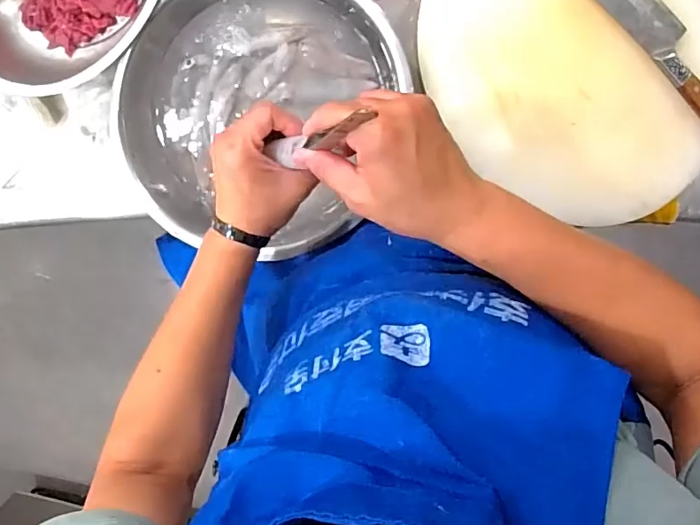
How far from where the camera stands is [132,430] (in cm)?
41.9

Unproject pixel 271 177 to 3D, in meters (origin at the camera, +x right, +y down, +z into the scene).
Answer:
(-0.063, -0.070, 0.441)

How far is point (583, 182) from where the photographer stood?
553 mm

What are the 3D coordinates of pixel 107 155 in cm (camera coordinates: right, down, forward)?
(-28.1, -13.2, 58.8)

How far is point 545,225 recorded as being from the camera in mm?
350

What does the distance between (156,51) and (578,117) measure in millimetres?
481

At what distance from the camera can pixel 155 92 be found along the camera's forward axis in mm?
599

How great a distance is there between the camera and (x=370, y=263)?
0.472 metres

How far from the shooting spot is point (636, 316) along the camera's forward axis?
1.067 ft

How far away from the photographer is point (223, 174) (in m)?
0.437

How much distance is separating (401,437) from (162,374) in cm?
24.6

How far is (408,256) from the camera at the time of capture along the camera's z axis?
0.454 metres

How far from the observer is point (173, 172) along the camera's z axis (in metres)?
0.618

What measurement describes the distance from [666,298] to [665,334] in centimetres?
2.4

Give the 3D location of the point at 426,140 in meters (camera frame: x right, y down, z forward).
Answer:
(0.050, -0.077, 0.339)
